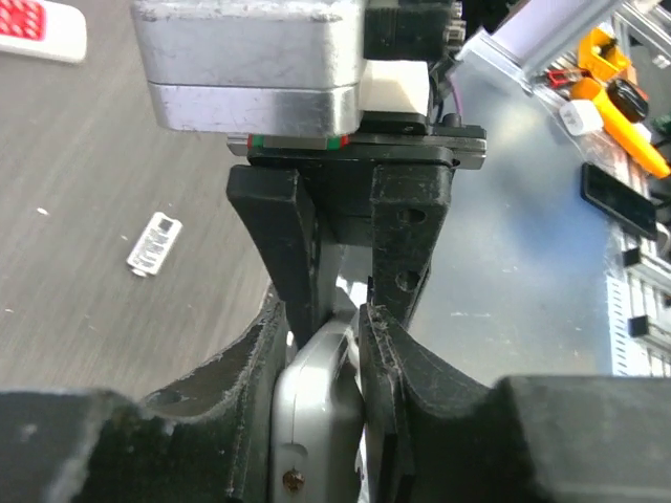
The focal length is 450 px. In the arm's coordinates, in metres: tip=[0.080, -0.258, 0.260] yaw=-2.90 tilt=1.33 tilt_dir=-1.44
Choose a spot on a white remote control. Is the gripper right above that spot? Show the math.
White remote control: at (33, 28)
Going straight down, the gripper lands at: (293, 331)
Error right in the image: about -0.180 m
Error up in the image: about 0.290 m
Image right, in the arm's axes = (cos(yaw), sin(yaw)) = (cos(-2.90), sin(-2.90)) = (-0.971, -0.239)
Image up, in the arm's axes = (-sin(yaw), cos(yaw)) = (0.239, -0.971)
Move = error right * image right + error up * image up = -0.180 * (-0.971, -0.239) + 0.290 * (0.239, -0.971) = (0.244, -0.239) m
Goal = tip + move = (0.080, -0.258) + (0.244, -0.239) = (0.324, -0.497) m
Distance to move = sqrt(0.244^2 + (-0.239)^2) = 0.342 m
Lined up (within 0.02 m)? 0.342 >= 0.02, so no
